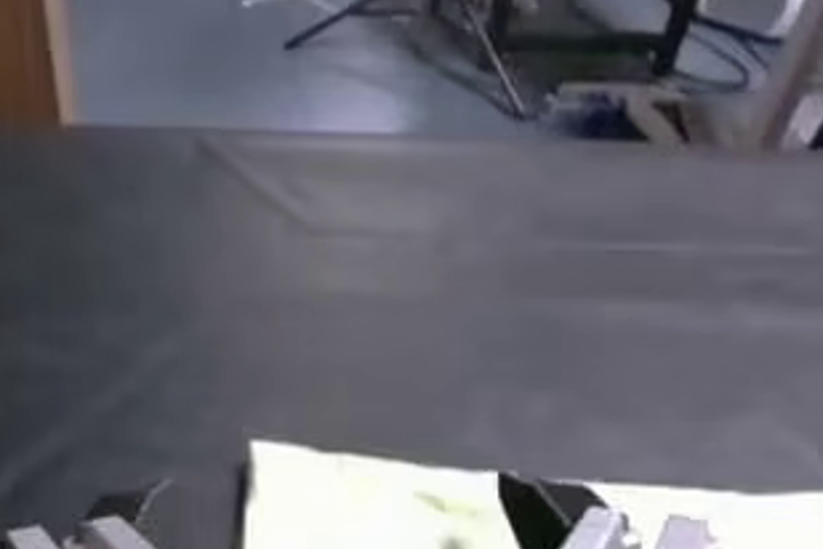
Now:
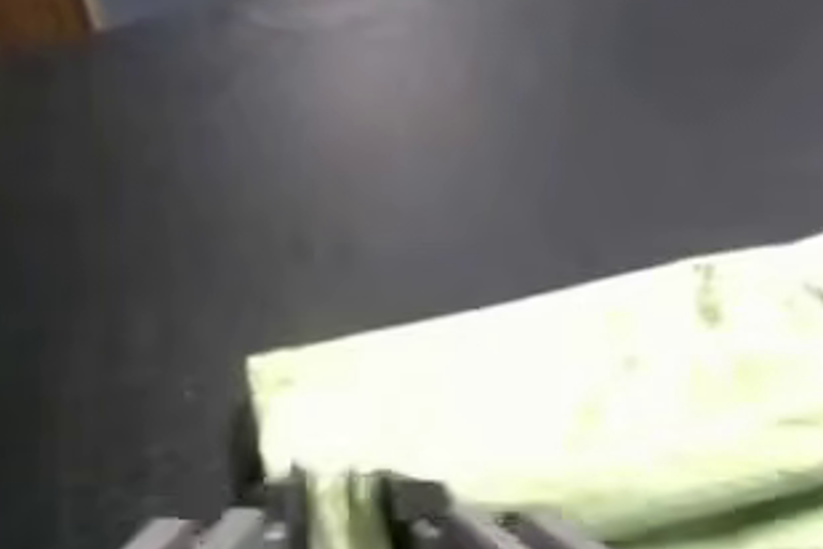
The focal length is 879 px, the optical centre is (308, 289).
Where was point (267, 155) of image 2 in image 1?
[234, 521]
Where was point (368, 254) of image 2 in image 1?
out of view
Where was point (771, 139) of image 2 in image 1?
out of view
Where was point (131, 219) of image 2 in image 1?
out of view
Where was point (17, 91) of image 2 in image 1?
out of view
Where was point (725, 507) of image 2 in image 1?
out of view
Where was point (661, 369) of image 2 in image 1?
out of view
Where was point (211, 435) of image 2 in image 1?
out of view
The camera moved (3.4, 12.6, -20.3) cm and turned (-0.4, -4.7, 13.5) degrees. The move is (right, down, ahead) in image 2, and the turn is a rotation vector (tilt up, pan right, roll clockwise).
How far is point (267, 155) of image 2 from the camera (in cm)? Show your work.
In image 1: (234, 521)
Lens distortion: small
With the camera's turn undone = (234, 521) rotated by (0.4, 4.7, -13.5) degrees = (361, 517)
Parallax in y = 517 − 155 = 362 px
Pixels from centre = 517 − 289 = 228 px
Depth = (focal length × move down − pixels from centre × move ahead) ÷ parallax = (879 × 12.6 − 228 × (-20.3)) ÷ 362 = (11075.4 − (-4628.4)) ÷ 362 = 15703.8 ÷ 362 = 43.4 cm
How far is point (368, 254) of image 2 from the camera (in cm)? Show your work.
In image 1: out of view, so can't triangulate
Depth by eye ≈ 36.7 cm
